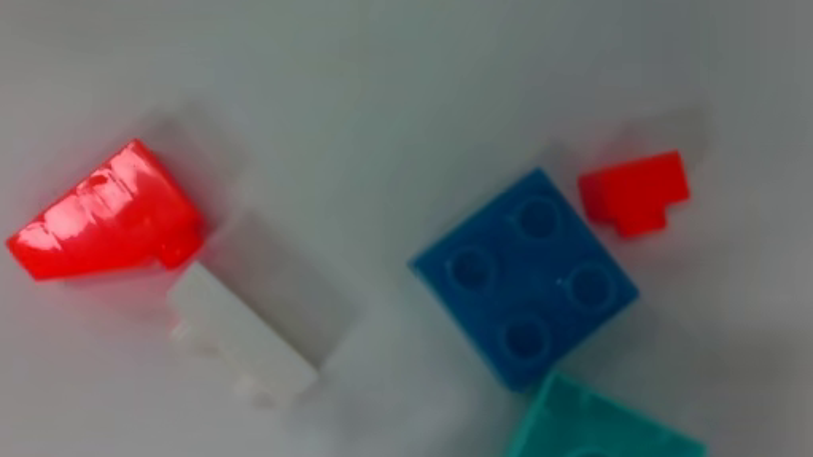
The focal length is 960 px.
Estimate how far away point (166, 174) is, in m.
0.183
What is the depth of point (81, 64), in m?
0.199
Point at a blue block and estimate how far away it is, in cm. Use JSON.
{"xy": [522, 274], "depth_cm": 18.4}
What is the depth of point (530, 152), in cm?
19.6
